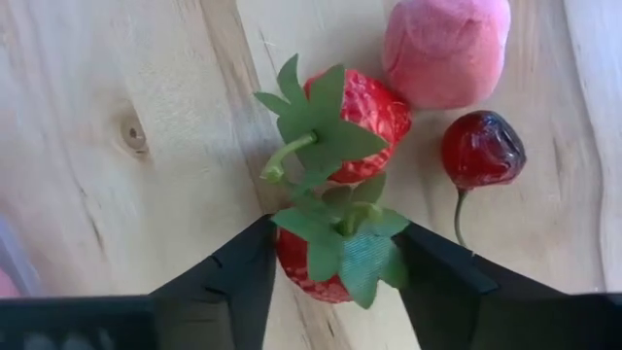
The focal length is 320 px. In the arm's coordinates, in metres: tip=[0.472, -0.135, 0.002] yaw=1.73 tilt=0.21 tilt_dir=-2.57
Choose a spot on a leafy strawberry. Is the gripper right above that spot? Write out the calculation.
Leafy strawberry: at (326, 255)
Where the gripper would land: (340, 227)
Error right in the picture ≈ -0.004 m
Error up in the picture ≈ 0.003 m
Picture right, in the arm's axes = (cos(yaw), sin(yaw)) = (cos(1.73), sin(1.73)) = (-0.159, 0.987)
Picture up, in the arm's axes = (-sin(yaw), cos(yaw)) = (-0.987, -0.159)
Move = error right × picture right + error up × picture up = -0.004 × (-0.159, 0.987) + 0.003 × (-0.987, -0.159) = (-0.002, -0.004) m
Target = tip + move = (0.472, -0.135) + (-0.002, -0.004) = (0.470, -0.139) m
Length of the move = √((-0.002)² + (-0.004)²) = 0.004 m
Lined up (within 0.02 m)? 0.004 < 0.02, so yes
